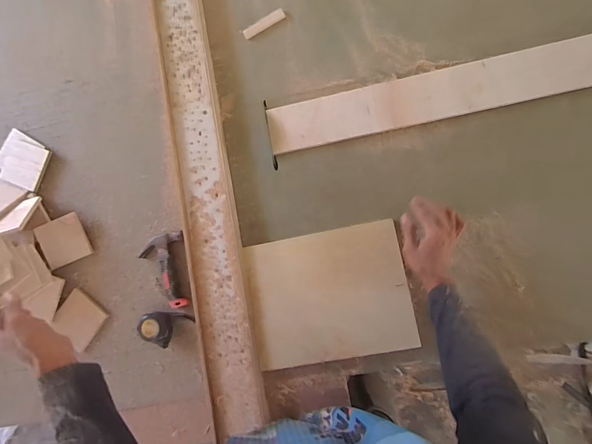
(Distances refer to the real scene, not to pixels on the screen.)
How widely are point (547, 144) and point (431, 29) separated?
335 mm

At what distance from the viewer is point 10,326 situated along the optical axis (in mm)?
451

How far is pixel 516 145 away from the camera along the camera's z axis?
647 millimetres

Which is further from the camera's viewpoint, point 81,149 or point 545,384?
point 545,384

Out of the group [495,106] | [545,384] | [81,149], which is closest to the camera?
[495,106]

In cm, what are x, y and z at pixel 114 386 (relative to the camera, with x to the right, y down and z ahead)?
(-37.6, 34.2, 66.5)

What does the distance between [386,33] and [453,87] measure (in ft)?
0.60

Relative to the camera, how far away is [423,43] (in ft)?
2.22

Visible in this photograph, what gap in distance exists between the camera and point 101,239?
0.71m

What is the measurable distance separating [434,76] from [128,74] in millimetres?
669

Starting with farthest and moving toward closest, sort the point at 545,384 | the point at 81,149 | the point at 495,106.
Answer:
the point at 545,384, the point at 81,149, the point at 495,106

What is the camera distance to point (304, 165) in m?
0.68

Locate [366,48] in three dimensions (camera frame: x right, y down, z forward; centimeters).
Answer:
(14.8, -36.5, 67.3)

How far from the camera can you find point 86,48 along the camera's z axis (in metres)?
0.75

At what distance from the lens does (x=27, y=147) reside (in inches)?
28.95

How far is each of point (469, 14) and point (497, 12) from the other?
0.179 ft

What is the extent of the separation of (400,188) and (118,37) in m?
0.73

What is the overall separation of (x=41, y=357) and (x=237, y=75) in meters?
0.61

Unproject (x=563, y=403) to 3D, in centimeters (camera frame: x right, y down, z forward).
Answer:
(97.2, 66.1, 116.1)

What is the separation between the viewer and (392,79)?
667 millimetres

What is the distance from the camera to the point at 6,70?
2.536ft

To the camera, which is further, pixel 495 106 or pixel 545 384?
pixel 545 384

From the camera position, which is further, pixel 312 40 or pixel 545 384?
pixel 545 384
